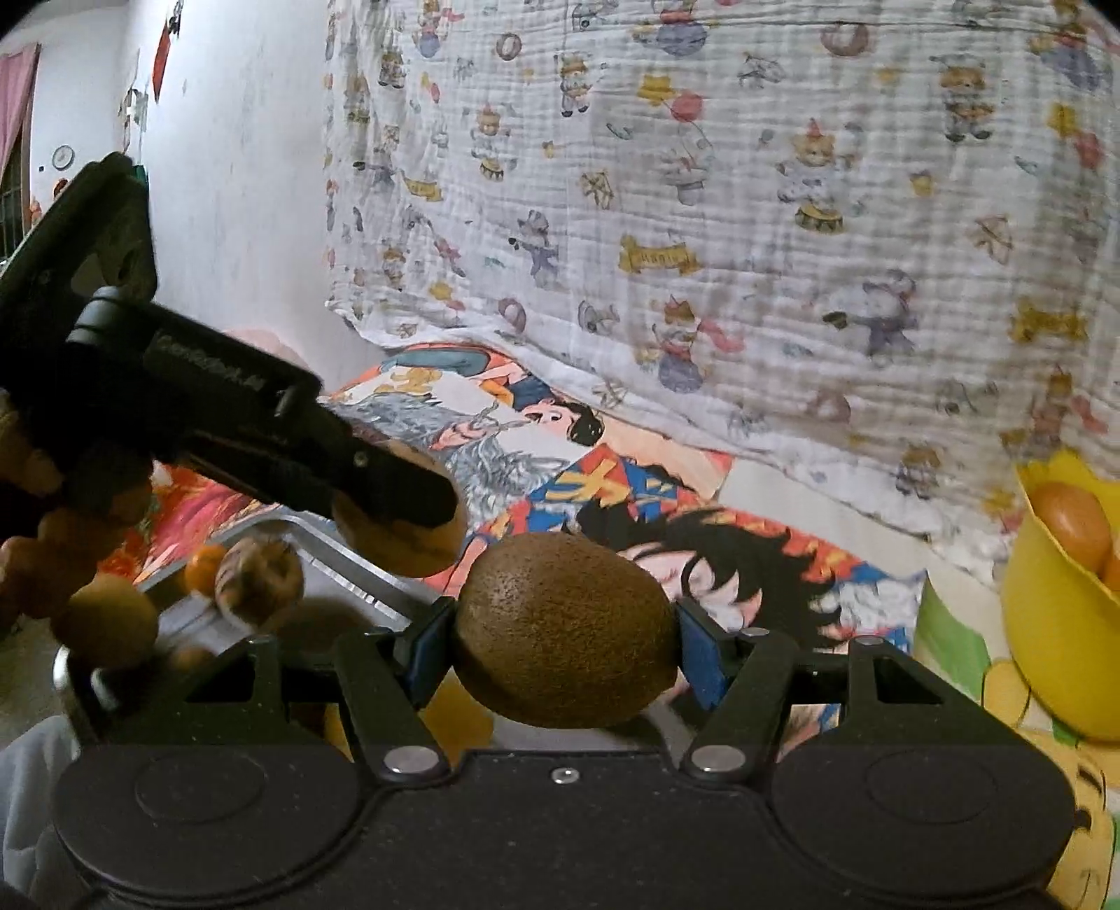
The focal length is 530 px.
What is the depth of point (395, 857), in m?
0.039
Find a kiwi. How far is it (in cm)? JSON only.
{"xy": [565, 636], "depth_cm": 11.2}
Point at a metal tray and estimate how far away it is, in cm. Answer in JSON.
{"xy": [328, 561], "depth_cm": 29.1}
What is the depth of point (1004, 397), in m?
0.266
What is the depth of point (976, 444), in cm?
29.5
